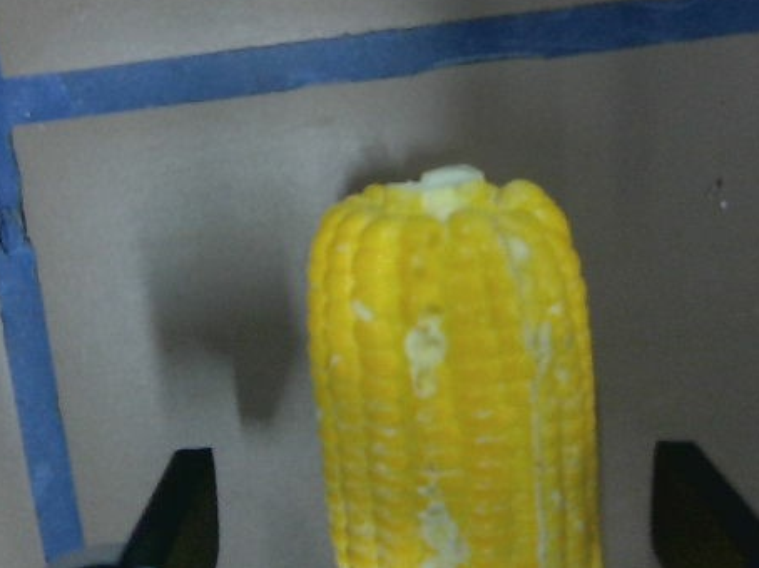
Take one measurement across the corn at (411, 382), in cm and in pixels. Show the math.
Physical size ≈ 4.7 cm
Edge pixels: (314, 387), (592, 375)
Size in the image = sqrt((592 - 314)^2 + (387 - 375)^2) = 278 px
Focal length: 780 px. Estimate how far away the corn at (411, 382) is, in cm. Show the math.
Depth = focal length * physical size / size in the image = 780 * 4.7 / 278 = 13.2 cm
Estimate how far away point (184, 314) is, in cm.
16.4
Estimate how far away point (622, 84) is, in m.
0.156
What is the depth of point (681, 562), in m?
0.124
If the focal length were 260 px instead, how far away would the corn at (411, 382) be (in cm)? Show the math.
Depth = focal length * physical size / size in the image = 260 * 4.7 / 278 = 4.4 cm
